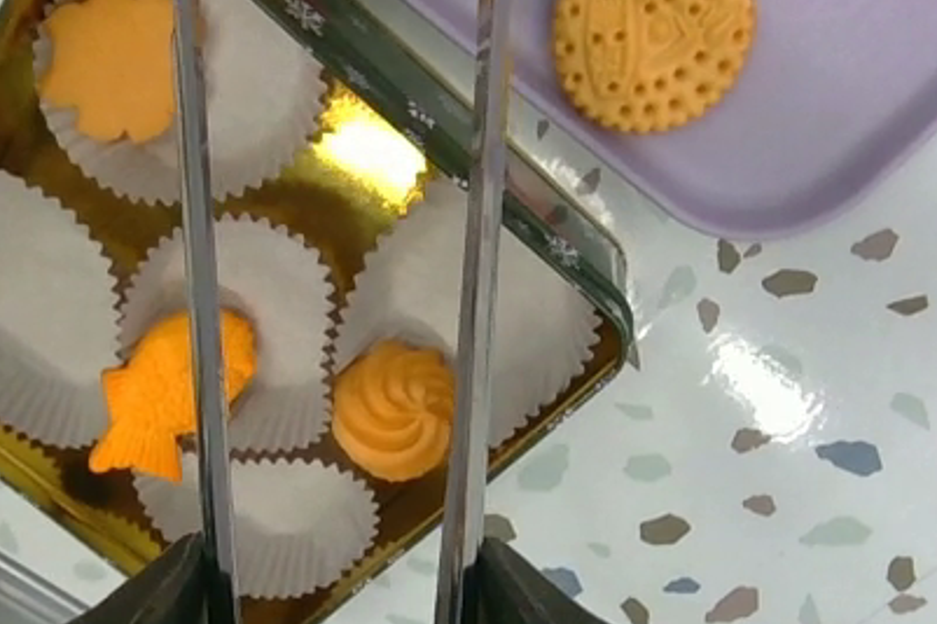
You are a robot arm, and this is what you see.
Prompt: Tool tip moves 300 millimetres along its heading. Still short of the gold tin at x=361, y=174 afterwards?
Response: no

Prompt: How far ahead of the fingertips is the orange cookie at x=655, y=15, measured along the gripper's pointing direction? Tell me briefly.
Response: 138 millimetres along the approach axis.

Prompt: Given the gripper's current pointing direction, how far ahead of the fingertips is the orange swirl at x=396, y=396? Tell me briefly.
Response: Something like 99 millimetres.

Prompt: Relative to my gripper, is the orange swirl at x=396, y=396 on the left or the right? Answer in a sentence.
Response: For the orange swirl at x=396, y=396, it's right.

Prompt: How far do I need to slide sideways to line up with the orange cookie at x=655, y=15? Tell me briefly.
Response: 74 millimetres to the right, roughly.

